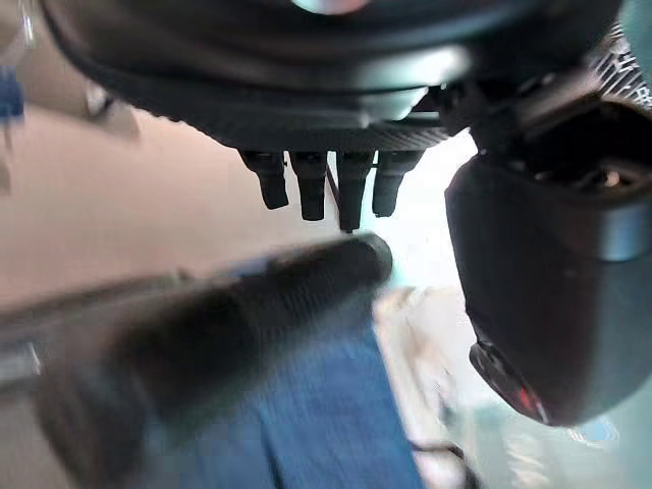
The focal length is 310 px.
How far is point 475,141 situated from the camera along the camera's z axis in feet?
0.17

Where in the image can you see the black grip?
[234,325]

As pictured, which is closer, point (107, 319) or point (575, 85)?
point (575, 85)

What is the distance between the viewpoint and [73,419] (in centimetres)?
9.8

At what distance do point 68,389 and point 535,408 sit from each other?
0.403 ft

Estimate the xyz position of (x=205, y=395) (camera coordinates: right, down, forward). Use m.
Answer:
(-0.033, 0.034, 0.076)

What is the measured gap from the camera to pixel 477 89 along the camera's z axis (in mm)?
47

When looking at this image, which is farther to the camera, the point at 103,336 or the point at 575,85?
the point at 103,336

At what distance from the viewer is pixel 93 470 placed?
8.0cm

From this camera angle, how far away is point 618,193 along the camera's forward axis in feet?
0.13

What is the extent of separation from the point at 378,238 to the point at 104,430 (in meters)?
0.11

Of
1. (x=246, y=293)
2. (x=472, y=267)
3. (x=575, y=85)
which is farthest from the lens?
(x=246, y=293)

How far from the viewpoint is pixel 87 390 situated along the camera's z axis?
0.08m

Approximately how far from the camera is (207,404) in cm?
7.6

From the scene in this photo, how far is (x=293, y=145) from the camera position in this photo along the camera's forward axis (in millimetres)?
73

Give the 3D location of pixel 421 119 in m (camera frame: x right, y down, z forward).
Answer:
(0.016, -0.027, 0.061)

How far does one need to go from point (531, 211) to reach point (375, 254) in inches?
3.30

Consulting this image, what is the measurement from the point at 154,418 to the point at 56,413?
0.159 feet
